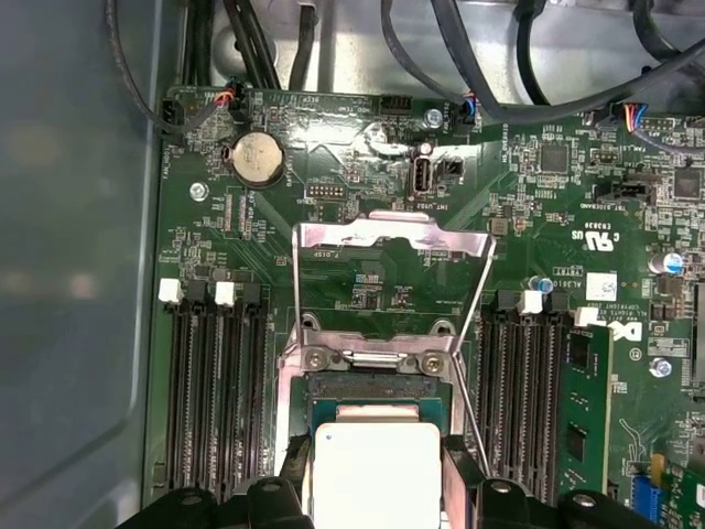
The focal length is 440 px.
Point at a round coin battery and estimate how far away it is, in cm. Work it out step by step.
Location: (256, 159)
Edges: (238, 137), (277, 180)
Apparent span = sqrt((277 - 238)^2 + (180 - 137)^2) = 58 px
Physical span: about 2.3 cm
Distance from the camera = focal length * physical span / apparent span = 440 * 2.3 / 58 = 17.4 cm
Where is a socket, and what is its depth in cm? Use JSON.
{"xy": [375, 388], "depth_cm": 15.5}
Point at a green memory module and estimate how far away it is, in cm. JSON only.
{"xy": [573, 408], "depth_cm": 16.6}
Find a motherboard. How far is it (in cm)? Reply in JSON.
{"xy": [528, 198], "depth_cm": 18.2}
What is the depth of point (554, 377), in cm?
17.5
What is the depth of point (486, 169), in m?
0.18
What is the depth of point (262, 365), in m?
0.17
